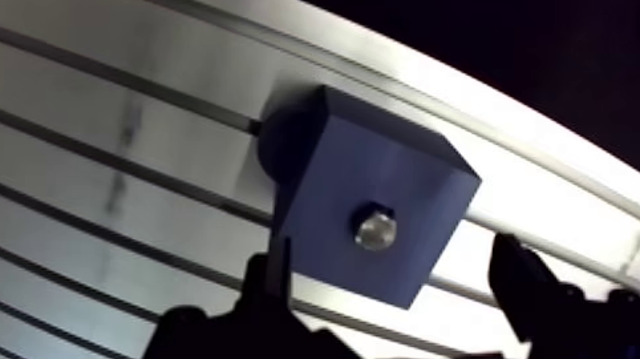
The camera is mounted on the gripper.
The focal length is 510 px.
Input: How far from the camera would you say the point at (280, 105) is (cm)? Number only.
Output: 27.6
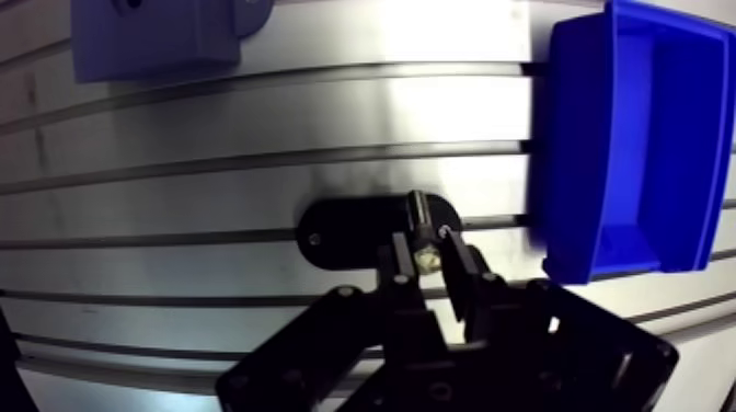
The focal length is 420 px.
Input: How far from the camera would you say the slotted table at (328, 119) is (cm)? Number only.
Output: 25.0
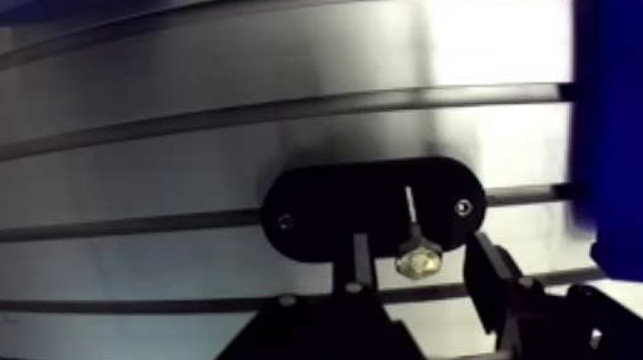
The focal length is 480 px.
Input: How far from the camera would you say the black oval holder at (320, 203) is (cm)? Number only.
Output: 21.7
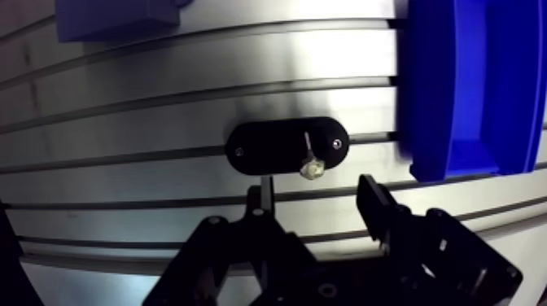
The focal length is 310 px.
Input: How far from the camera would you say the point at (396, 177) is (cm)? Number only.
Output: 27.5
